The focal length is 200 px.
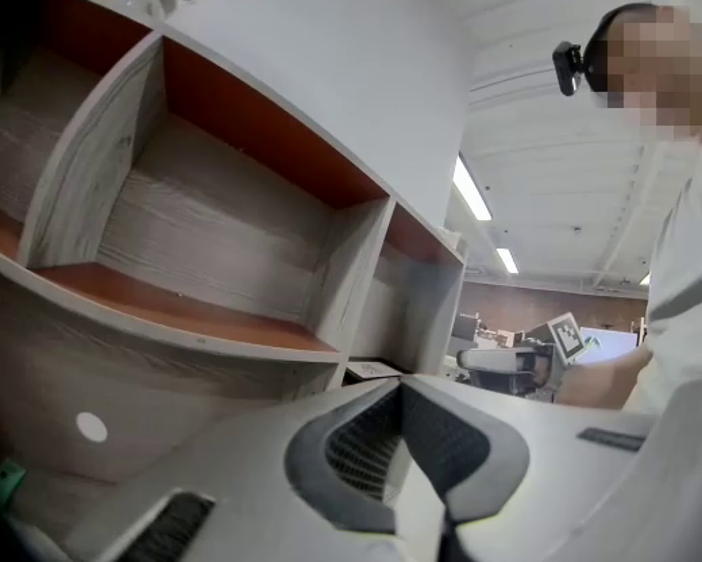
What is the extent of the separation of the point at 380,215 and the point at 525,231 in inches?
133.95

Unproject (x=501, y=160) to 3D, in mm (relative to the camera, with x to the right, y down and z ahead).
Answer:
(1463, -1248, 1519)

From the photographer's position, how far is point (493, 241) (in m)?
2.866

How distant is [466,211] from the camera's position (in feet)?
8.250

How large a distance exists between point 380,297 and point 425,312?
0.367 ft

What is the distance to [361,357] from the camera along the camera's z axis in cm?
42.1

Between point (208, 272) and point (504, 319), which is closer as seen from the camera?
point (208, 272)

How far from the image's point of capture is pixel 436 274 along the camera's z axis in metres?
0.443

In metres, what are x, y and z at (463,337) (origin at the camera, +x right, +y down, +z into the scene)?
(1.368, 0.705, 2.209)

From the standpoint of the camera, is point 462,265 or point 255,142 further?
point 462,265

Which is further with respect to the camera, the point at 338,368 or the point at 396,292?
the point at 396,292

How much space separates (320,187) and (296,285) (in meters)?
0.154

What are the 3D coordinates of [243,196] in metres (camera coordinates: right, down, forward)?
(-0.151, -0.115, 0.264)

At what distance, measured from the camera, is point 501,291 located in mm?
3900

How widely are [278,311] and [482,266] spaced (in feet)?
15.305

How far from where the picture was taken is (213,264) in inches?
9.95

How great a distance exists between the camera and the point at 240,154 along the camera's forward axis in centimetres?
25.0

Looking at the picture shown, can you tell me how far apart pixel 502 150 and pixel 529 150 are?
0.859 ft

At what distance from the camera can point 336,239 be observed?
1.039 ft

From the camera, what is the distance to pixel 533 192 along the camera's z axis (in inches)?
64.87

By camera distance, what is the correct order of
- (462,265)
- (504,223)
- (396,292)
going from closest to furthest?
(462,265) → (396,292) → (504,223)

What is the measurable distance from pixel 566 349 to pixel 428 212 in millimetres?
458

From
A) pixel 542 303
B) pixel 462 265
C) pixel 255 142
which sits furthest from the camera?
pixel 542 303
